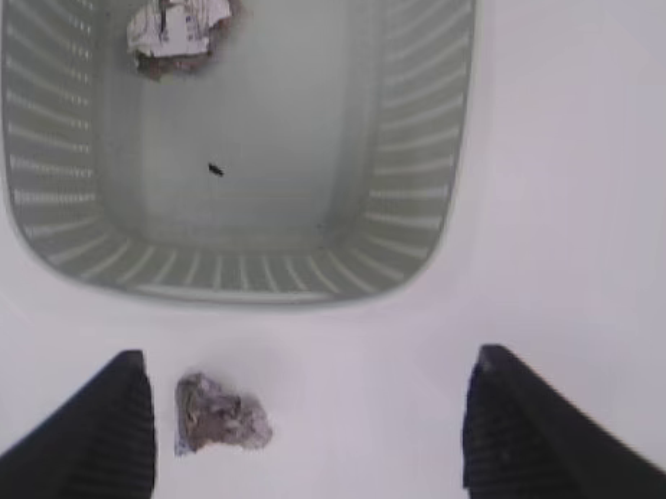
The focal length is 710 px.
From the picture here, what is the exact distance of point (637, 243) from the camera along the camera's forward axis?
35.4cm

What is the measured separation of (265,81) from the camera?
32.5 cm

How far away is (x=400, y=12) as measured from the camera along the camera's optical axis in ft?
1.035

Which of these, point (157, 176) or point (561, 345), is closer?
point (157, 176)

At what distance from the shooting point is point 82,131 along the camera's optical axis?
29.9 centimetres

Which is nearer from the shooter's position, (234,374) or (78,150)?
(78,150)

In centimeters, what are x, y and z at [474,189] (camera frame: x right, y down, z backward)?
(6.8, -2.9, -34.2)

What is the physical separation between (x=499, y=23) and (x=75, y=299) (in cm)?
23.8

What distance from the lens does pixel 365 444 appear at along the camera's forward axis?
0.337 m

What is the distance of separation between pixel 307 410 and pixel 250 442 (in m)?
0.032

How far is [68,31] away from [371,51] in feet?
0.439

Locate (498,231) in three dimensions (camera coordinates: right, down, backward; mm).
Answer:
(80, -9, -344)

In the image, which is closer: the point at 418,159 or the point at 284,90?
the point at 418,159

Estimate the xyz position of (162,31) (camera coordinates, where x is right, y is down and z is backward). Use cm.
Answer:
(-7.2, -9.2, -29.2)

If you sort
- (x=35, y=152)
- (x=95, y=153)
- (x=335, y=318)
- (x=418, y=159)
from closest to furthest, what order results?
(x=35, y=152), (x=418, y=159), (x=95, y=153), (x=335, y=318)

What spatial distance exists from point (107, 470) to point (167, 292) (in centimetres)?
14.9

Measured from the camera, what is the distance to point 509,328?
346 millimetres

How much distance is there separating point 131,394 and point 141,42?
0.742 ft

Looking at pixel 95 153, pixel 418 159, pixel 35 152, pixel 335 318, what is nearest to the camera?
pixel 35 152

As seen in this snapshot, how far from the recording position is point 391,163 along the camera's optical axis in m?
0.308

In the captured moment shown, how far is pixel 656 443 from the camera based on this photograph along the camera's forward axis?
0.358 meters

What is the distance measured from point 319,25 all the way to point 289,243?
10.3 centimetres

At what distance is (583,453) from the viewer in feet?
0.279
